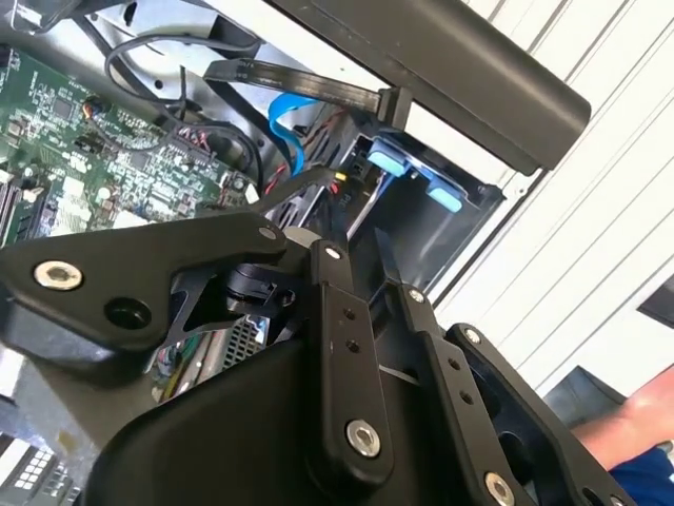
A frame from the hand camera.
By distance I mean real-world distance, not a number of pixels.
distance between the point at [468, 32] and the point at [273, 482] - 15.5 cm
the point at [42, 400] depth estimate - 6.4 cm
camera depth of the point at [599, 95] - 32.5 cm
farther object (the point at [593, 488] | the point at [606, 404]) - The point at [606, 404]
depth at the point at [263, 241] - 10.8 cm
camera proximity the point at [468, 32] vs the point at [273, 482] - The point at [273, 482]
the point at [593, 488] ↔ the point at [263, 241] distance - 8.8 cm
